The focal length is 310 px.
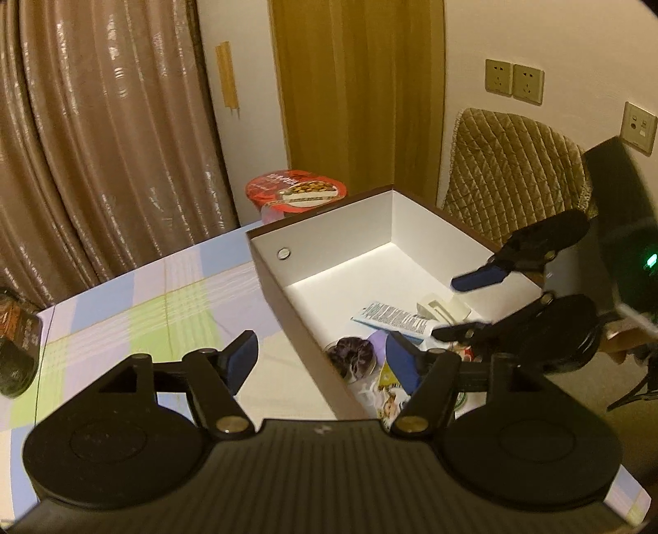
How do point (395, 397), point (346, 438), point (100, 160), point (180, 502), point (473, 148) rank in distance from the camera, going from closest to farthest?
point (180, 502) → point (346, 438) → point (395, 397) → point (473, 148) → point (100, 160)

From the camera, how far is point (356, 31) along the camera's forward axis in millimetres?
516

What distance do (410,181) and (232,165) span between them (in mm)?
709

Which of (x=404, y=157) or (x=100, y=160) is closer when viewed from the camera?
(x=404, y=157)

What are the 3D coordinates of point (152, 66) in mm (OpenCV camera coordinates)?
(-702, -806, 925)

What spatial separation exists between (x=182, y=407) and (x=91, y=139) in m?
1.23

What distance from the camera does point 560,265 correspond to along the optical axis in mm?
154

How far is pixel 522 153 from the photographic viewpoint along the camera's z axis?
1.818 feet

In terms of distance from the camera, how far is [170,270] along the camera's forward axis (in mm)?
514

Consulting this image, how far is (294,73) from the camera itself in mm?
516

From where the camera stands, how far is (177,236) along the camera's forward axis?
4.564 ft

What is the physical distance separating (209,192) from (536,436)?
145.8 cm

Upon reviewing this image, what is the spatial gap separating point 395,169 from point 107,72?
3.902 feet

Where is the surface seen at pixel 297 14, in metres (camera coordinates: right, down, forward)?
(-0.048, -0.474, 0.444)

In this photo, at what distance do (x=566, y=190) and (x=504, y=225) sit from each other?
197 mm

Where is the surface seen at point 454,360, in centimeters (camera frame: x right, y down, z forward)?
(4.3, 3.2, 9.0)

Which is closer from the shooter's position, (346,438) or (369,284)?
(346,438)

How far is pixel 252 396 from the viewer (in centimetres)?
32.3

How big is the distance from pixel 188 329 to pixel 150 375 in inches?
14.52

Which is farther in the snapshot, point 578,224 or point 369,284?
point 369,284

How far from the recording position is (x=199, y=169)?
125.6 cm

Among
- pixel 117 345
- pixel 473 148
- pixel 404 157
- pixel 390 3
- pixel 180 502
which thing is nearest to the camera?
pixel 180 502

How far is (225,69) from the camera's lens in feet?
2.43
